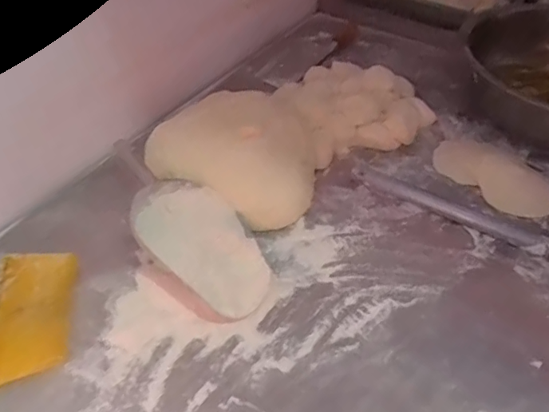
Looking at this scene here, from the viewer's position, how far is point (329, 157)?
0.83 meters

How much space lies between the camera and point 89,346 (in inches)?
22.95

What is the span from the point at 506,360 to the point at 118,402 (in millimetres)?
437

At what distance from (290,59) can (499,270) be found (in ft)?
2.06

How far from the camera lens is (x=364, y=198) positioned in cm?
79.2

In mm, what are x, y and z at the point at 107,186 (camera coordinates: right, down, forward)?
(-252, -29, 782)

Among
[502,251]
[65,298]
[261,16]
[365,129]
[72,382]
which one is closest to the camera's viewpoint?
[72,382]

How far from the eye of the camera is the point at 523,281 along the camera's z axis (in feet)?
2.23

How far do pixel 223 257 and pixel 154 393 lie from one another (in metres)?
0.17

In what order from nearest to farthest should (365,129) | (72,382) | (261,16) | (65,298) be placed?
1. (72,382)
2. (65,298)
3. (365,129)
4. (261,16)

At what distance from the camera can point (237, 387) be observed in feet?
1.83

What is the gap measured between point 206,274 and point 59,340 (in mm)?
178

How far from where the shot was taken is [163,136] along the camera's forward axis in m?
0.78

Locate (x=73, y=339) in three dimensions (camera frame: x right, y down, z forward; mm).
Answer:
(-227, 151, 587)

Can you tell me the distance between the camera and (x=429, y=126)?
2.988ft

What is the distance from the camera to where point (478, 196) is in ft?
2.63

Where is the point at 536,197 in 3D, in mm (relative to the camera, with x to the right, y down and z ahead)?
(406, -13, 804)

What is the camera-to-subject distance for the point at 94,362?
568 mm

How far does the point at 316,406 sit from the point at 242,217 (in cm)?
26.3

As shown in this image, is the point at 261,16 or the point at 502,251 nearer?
the point at 502,251

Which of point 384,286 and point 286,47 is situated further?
point 286,47

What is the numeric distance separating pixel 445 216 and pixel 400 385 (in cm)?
28.7
